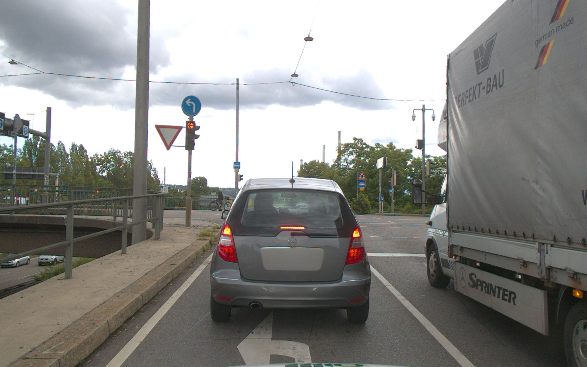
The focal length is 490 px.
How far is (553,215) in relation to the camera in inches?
154

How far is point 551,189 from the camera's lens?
3969mm

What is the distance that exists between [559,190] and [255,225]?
9.36 feet

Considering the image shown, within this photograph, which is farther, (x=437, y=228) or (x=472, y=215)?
(x=437, y=228)

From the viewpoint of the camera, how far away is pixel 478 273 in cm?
573

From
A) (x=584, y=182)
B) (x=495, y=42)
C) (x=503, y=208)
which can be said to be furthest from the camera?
(x=495, y=42)

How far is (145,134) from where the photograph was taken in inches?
451

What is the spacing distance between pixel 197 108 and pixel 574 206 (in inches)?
511

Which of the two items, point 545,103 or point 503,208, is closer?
point 545,103

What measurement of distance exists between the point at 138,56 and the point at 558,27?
32.0 feet

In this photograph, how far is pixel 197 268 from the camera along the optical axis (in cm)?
867

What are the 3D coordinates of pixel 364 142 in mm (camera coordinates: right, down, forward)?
(10135, -5508, 75492)

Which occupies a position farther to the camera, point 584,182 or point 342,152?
point 342,152

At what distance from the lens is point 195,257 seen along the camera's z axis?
9.39 meters

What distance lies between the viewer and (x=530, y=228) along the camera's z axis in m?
4.29

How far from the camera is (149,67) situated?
459 inches

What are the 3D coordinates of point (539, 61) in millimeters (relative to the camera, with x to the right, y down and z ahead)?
(2019, -953, 4140)

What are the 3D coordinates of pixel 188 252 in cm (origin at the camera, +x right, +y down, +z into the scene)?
(-211, 132, 954)

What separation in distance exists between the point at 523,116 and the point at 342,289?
2.32m

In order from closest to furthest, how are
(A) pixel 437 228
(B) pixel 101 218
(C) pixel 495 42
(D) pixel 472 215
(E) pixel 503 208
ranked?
(E) pixel 503 208
(C) pixel 495 42
(D) pixel 472 215
(A) pixel 437 228
(B) pixel 101 218

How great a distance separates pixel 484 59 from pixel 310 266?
2834mm

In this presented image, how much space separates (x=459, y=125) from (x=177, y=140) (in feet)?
35.4

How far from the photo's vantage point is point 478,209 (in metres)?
5.47
